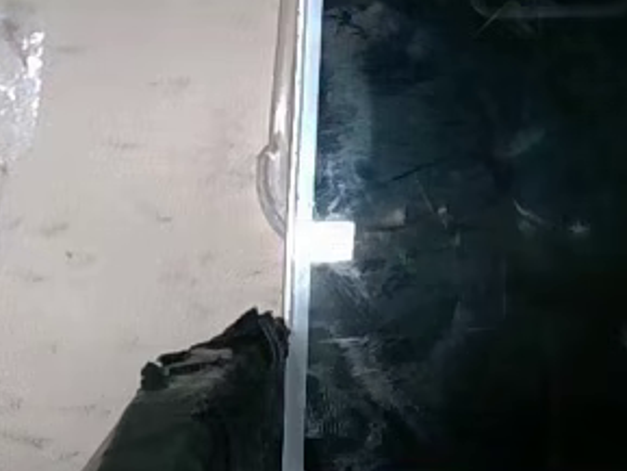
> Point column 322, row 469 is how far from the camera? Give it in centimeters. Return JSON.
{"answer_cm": 9.9}
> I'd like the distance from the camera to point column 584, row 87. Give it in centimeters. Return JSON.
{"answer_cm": 10.2}
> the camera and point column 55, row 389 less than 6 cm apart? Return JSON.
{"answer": false}
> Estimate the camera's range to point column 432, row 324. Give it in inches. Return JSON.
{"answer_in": 3.9}
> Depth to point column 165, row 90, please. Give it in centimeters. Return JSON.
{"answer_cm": 12.7}
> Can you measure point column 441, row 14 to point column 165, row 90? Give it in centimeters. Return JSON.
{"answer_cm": 4.3}
